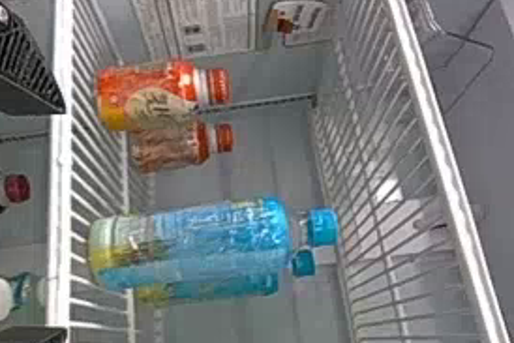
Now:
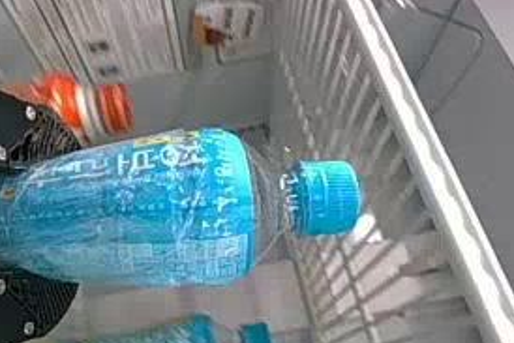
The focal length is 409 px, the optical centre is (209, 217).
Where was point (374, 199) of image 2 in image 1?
[398, 165]
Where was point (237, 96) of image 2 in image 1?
[293, 72]
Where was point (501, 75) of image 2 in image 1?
out of view
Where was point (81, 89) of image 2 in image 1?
[197, 73]
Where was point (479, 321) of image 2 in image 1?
[453, 237]
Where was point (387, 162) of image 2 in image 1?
[412, 140]
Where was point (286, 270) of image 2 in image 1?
hidden
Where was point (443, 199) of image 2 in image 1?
[442, 167]
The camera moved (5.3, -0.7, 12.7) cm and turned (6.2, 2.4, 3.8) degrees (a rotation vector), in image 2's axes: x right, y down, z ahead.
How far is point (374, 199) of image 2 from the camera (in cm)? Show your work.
In image 1: (398, 165)
Lens distortion: small
Without the rotation = (398, 165) rotated by (-6.2, -2.4, -3.8) degrees = (374, 199)
Shift in x = 374 - 374 = 0 px, too small to triangulate
Depth: about 26.0 cm
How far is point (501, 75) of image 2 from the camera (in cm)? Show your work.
In image 1: out of view, so can't triangulate
Depth: about 38.6 cm
